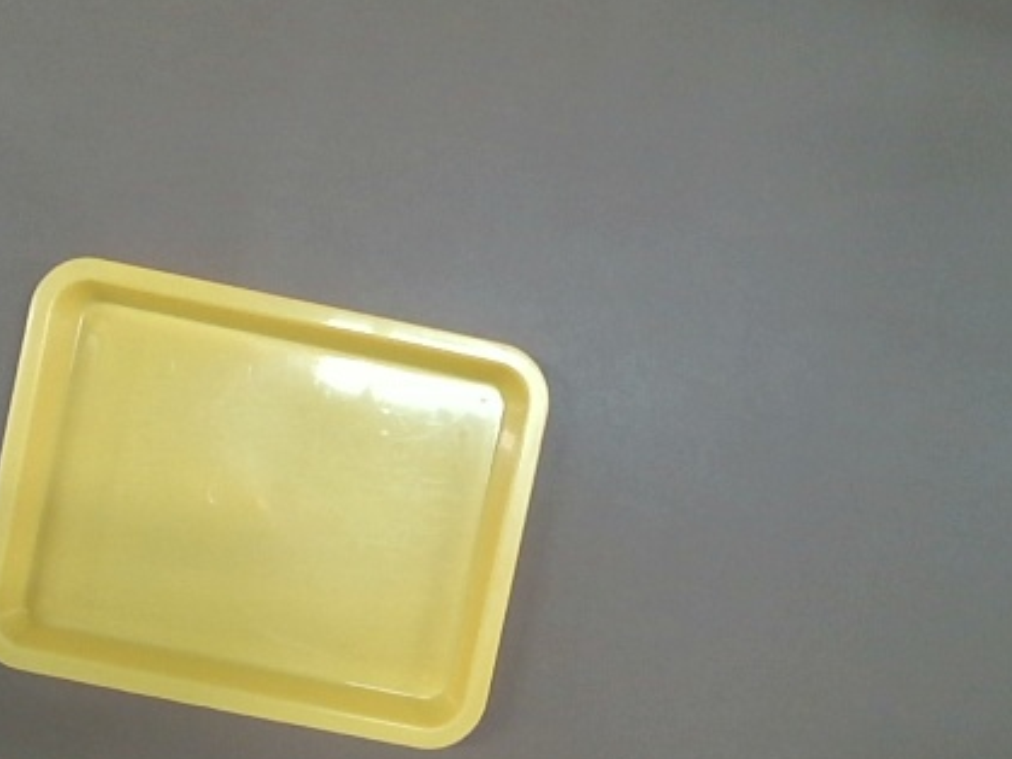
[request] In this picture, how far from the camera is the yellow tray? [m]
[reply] 0.615m
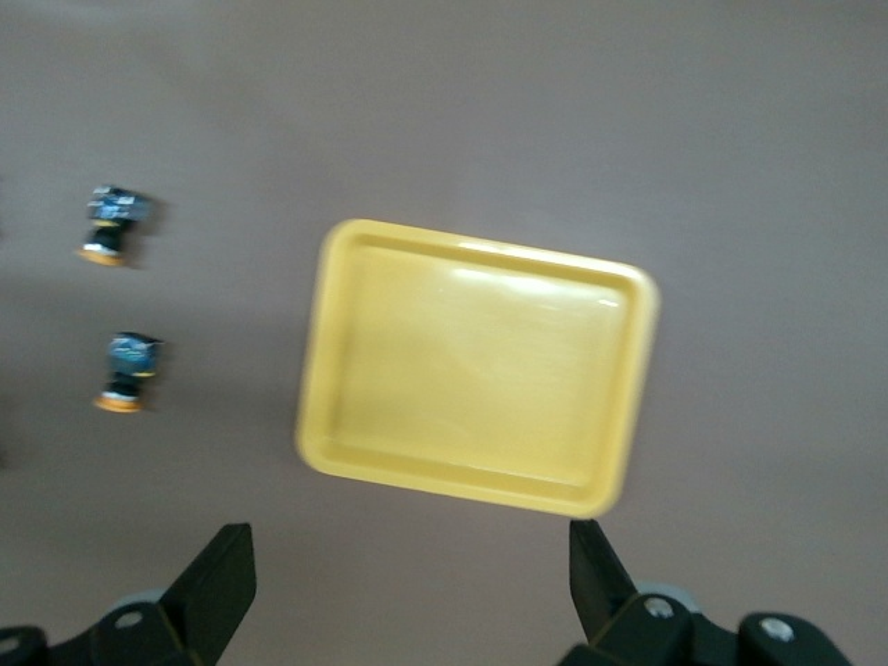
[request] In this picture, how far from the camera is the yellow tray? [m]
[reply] 0.567m
